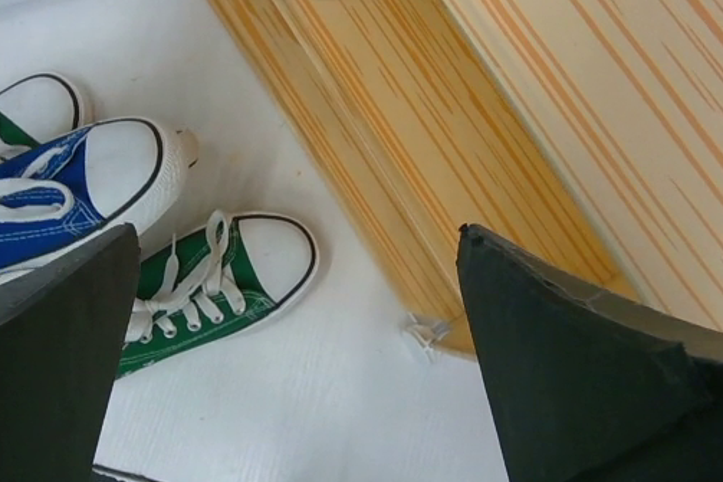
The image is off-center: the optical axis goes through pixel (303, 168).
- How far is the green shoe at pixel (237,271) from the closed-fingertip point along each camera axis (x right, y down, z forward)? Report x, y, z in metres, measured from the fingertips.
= [-0.048, 0.060, 0.275]
